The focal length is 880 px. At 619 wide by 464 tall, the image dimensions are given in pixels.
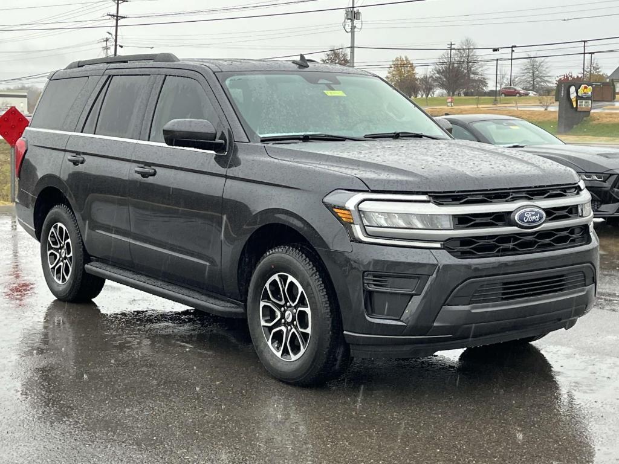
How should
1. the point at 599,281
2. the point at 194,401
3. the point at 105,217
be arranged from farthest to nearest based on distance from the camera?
the point at 599,281
the point at 105,217
the point at 194,401

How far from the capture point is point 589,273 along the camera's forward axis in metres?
5.06

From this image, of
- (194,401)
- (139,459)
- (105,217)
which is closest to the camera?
(139,459)

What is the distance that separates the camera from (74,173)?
700 centimetres

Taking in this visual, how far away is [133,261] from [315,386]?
1981 mm

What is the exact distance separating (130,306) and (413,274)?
3617 mm

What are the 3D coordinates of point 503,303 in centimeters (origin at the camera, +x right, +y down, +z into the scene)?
(102, 38, 462)

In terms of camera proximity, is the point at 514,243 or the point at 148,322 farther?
the point at 148,322

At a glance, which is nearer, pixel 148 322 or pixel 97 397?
pixel 97 397

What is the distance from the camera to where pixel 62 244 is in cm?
738

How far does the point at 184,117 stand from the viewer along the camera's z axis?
20.0 ft

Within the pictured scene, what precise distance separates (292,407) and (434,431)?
81 centimetres

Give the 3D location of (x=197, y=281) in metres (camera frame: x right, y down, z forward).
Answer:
(-0.73, 0.32, 5.75)

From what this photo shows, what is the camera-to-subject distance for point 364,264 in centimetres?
454

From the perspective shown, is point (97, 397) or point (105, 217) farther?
point (105, 217)

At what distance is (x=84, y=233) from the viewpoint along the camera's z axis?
275 inches

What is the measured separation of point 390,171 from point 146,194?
6.99 feet

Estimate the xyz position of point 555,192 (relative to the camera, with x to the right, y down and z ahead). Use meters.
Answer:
(1.37, -0.22, 4.91)

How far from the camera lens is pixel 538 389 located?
5.05 m

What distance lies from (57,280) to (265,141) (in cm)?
291

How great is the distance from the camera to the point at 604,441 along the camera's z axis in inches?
166

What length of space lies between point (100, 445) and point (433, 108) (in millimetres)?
73784

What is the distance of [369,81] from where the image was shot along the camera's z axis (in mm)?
6613
